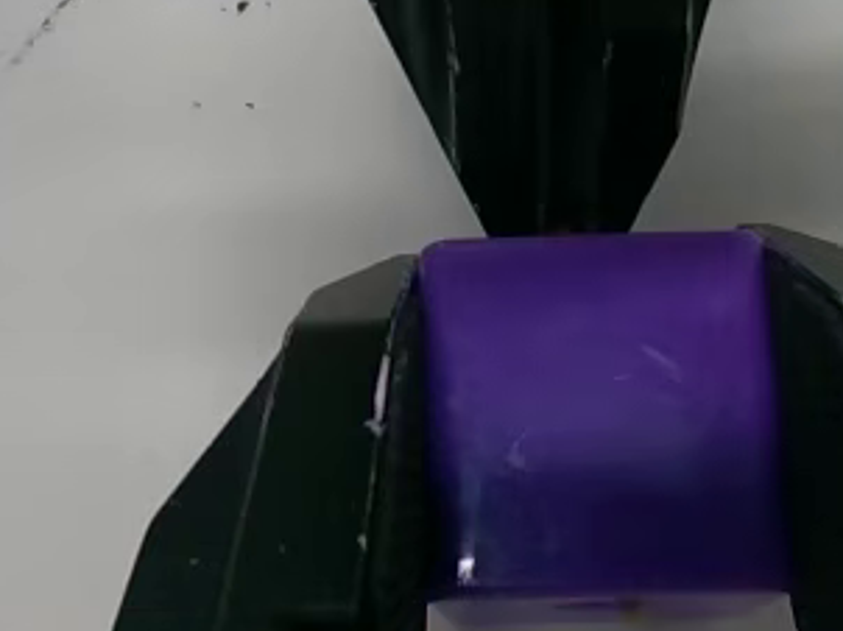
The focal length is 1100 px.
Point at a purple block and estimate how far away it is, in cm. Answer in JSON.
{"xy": [604, 417], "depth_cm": 8.1}
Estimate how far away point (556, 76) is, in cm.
9.1
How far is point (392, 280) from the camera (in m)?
0.09
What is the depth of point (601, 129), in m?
0.09
